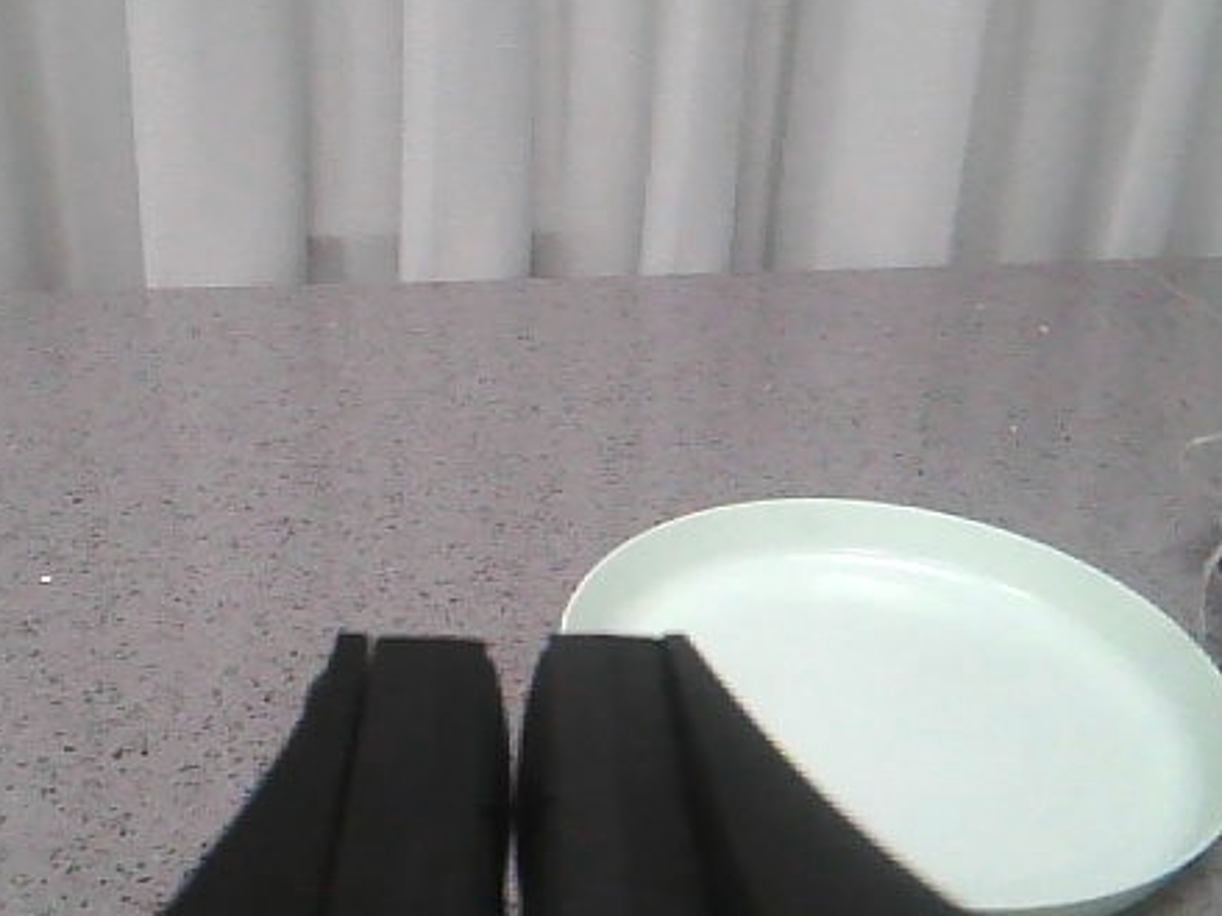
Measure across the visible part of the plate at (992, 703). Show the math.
True span ≈ 18.1 cm
Edge pixels: (707, 510), (1197, 854)
Span in pixels = sqrt((1197 - 707)^2 + (854 - 510)^2) = 599 px
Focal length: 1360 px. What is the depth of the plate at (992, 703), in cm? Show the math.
Depth = focal length * true span / span in pixels = 1360 * 18.1 / 599 = 41.1 cm
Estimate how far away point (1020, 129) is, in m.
0.764
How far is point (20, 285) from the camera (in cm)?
72.0
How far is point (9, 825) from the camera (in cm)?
35.3
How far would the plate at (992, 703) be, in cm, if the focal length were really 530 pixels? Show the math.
Depth = focal length * true span / span in pixels = 530 * 18.1 / 599 = 16.0 cm
